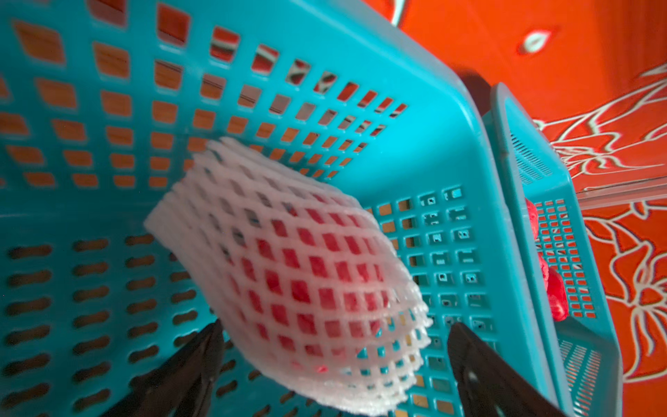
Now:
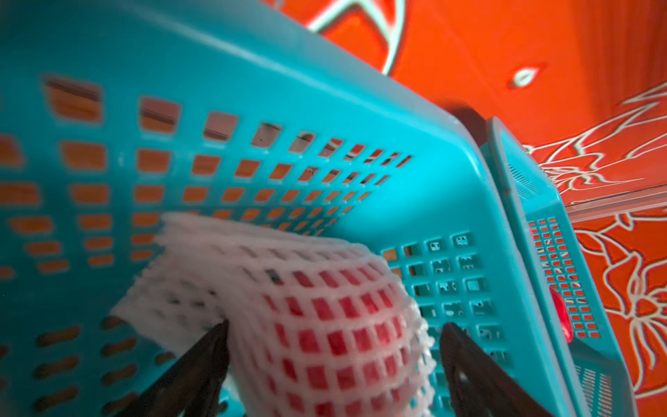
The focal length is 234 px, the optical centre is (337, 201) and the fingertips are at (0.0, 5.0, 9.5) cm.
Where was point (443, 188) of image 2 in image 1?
[437, 143]
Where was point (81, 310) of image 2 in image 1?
[109, 227]
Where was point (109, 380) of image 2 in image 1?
[132, 286]
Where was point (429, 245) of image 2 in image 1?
[423, 202]
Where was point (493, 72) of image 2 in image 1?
[502, 34]
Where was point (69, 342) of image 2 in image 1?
[99, 251]
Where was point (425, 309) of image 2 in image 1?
[414, 259]
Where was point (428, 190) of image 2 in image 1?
[423, 145]
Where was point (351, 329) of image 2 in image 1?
[332, 261]
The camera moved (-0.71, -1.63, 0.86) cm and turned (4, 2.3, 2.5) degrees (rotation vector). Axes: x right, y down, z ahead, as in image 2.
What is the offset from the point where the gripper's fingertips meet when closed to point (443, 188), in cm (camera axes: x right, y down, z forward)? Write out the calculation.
Match in image 1: (437, 143)
Lens distortion: small, but non-square pixels can throw off triangulation
Depth by eye ~ 12.3 cm
Right of the camera = (x - centre x) * depth / focal length = (443 - 337) * 12.3 / 234 = 5.6 cm
Down from the camera = (y - centre y) * depth / focal length = (188 - 201) * 12.3 / 234 = -0.7 cm
From the fingertips = (right, down, depth) - fingertips = (5.6, -0.7, 12.3) - (0.0, 5.0, 9.5) = (5.6, -5.7, 2.8) cm
Between the fingers? no
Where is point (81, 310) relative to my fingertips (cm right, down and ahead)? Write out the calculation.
Match in image 1: (109, 227)
Lens distortion: small, but non-square pixels can throw off triangulation
Depth by eye ~ 8.3 cm
Right of the camera ~ -9.1 cm
Down from the camera ~ 3.6 cm
From the fingertips = (right, down, depth) - fingertips = (-9.1, 3.6, 8.3) - (0.0, 5.0, 9.5) = (-9.1, -1.4, -1.2) cm
Between the fingers? no
